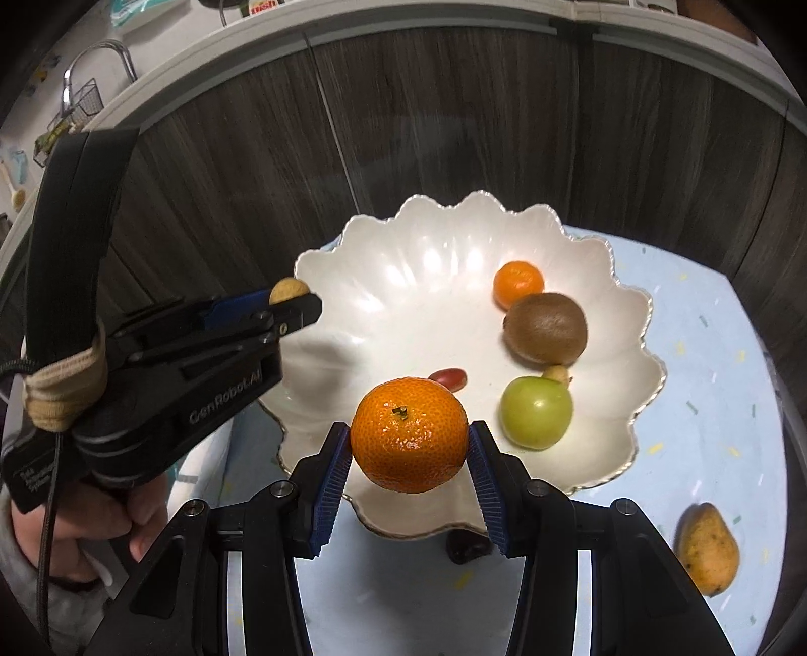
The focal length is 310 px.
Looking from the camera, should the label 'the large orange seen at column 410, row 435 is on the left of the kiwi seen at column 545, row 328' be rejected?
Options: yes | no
no
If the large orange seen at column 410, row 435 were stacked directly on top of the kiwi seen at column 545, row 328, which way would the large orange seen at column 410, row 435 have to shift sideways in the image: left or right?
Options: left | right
right
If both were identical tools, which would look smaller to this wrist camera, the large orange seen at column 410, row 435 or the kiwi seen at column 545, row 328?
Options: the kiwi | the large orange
the kiwi
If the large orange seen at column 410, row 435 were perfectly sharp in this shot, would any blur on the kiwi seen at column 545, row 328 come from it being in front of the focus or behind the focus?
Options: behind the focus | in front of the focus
behind the focus
